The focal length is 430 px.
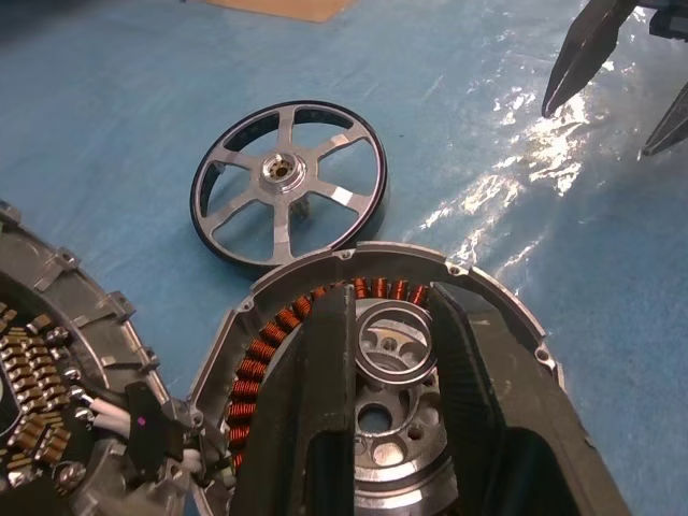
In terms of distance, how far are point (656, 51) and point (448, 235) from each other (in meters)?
0.197

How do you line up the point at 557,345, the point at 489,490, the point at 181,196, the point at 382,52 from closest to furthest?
the point at 489,490
the point at 557,345
the point at 181,196
the point at 382,52

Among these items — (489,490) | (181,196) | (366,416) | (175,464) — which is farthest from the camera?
(181,196)

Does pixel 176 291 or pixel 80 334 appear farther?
pixel 176 291

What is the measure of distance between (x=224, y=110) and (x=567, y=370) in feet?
0.736

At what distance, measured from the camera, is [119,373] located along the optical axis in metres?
0.096

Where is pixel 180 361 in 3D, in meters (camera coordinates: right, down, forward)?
(-0.059, 0.037, 0.151)

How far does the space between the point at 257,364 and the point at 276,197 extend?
7.3cm

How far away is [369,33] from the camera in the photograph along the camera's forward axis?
0.301 metres

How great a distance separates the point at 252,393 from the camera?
113mm

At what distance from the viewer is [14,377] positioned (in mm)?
77

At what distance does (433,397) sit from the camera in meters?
0.106

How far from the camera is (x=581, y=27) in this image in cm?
17.8

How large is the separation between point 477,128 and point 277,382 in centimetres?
20.2

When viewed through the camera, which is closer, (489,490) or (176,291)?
(489,490)

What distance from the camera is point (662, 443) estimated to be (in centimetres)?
12.3

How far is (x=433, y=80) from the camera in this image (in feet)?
0.867

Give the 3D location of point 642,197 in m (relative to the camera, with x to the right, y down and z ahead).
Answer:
(0.131, -0.027, 0.184)

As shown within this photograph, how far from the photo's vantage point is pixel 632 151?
0.661 feet

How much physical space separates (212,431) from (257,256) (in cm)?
8.7

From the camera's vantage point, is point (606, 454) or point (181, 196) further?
point (181, 196)

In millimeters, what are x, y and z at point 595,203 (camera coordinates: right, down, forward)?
(110, -25, 185)

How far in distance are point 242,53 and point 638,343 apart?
0.291 meters
